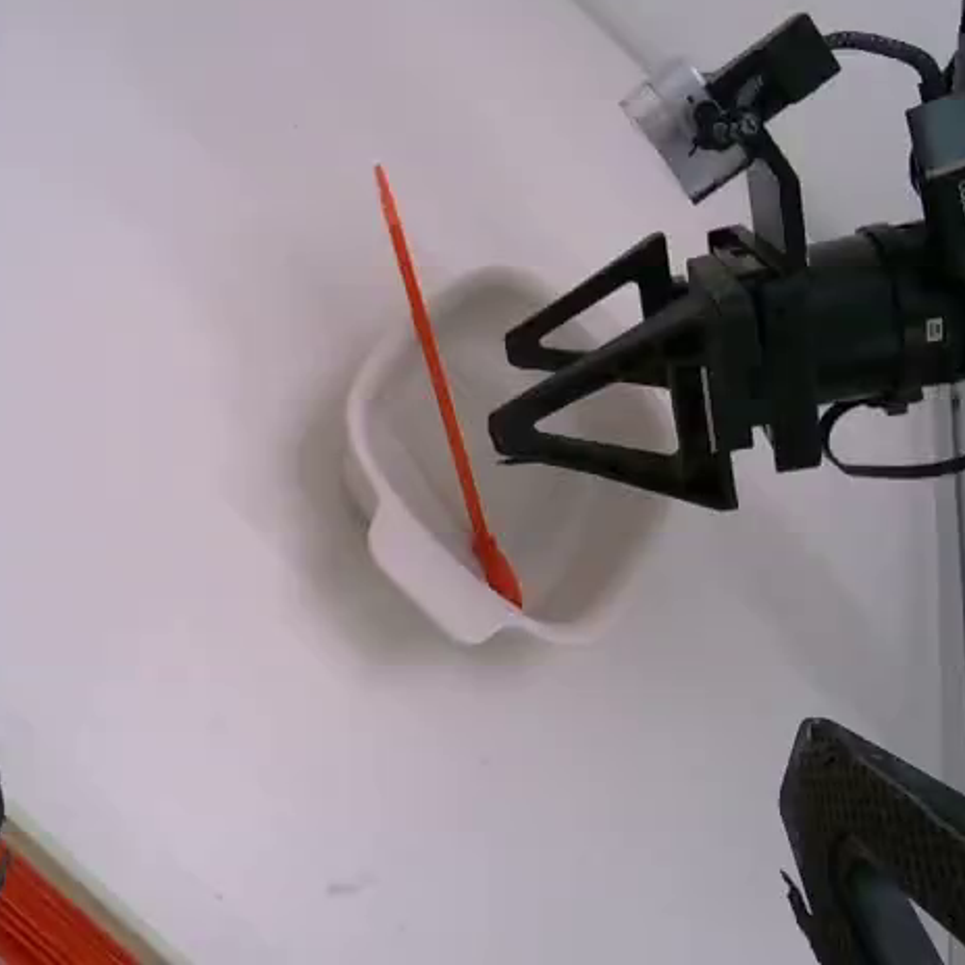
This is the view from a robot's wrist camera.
gripper tip distance to the white dish near (x=412, y=568)	20 cm
